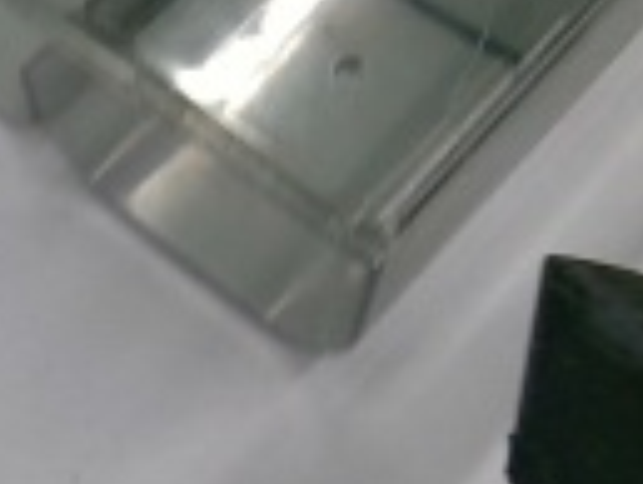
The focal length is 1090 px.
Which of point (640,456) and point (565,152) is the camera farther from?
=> Point (565,152)
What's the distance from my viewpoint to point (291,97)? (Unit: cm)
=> 18.6 cm
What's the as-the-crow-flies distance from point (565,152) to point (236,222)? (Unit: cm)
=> 5.6 cm
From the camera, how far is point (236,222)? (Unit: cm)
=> 16.3 cm
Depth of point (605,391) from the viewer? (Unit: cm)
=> 9.2 cm
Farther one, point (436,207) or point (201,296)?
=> Point (201,296)
